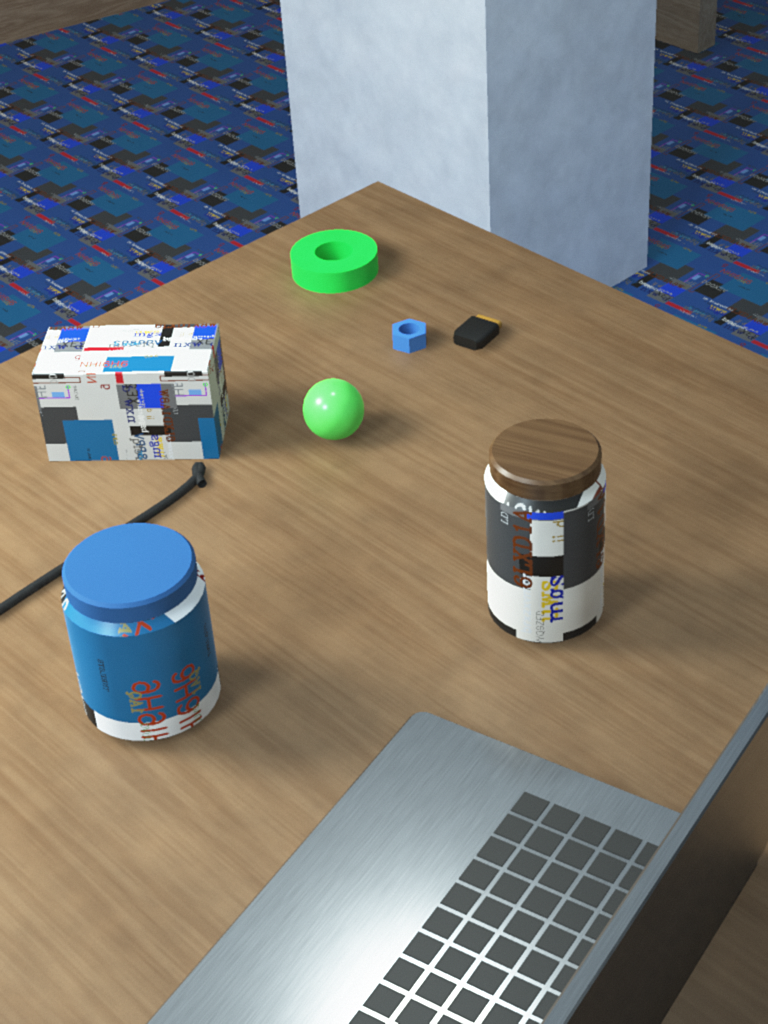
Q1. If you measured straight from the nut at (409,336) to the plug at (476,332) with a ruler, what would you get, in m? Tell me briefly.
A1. 0.05 m or so.

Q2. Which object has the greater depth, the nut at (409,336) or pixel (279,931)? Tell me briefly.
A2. The nut at (409,336).

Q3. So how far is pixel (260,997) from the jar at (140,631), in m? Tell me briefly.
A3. Best guess: 0.22 m.

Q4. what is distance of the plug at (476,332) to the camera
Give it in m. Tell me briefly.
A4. Maybe 1.42 m.

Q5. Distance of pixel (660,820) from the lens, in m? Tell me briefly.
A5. Somewhere near 1.01 m.

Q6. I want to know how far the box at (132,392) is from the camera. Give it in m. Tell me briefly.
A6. 1.29 m or so.

